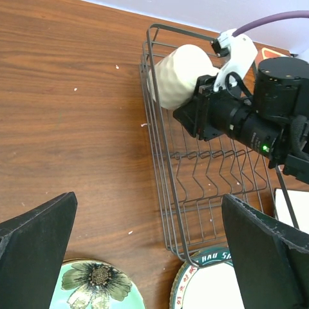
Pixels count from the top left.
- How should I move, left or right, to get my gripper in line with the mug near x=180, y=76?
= right
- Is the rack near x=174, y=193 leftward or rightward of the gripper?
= right
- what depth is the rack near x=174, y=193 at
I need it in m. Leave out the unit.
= 0.389
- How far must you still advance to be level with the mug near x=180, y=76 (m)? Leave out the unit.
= 0.271
